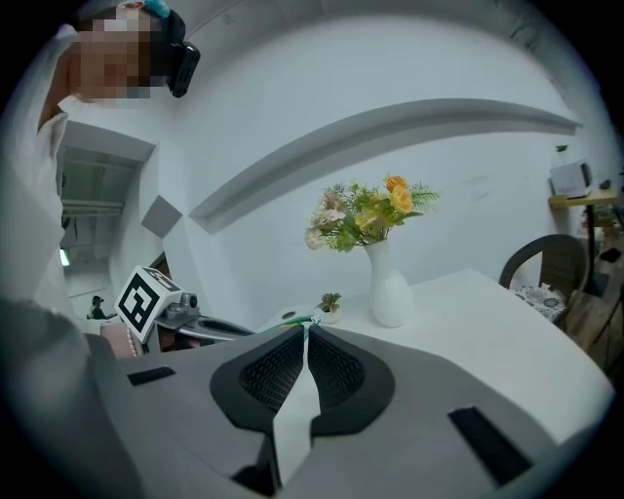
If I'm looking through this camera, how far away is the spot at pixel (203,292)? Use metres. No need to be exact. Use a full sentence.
Relative to the camera, the spot at pixel (203,292) sits at a depth of 0.74 m.
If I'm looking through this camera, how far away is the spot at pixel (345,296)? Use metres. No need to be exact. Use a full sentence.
Relative to the camera, the spot at pixel (345,296) sits at a depth of 0.73 m.
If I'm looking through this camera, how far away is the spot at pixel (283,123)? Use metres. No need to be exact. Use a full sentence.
Relative to the camera, the spot at pixel (283,123) sits at a depth of 0.55 m.
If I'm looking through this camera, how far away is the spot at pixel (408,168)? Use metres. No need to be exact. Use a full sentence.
Relative to the camera, the spot at pixel (408,168) sits at a depth of 0.58 m.
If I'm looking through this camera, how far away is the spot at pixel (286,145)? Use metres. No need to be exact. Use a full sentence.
Relative to the camera, the spot at pixel (286,145) sits at a depth of 0.56 m.
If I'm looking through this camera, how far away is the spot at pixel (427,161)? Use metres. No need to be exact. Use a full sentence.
Relative to the camera, the spot at pixel (427,161) sits at a depth of 0.54 m.
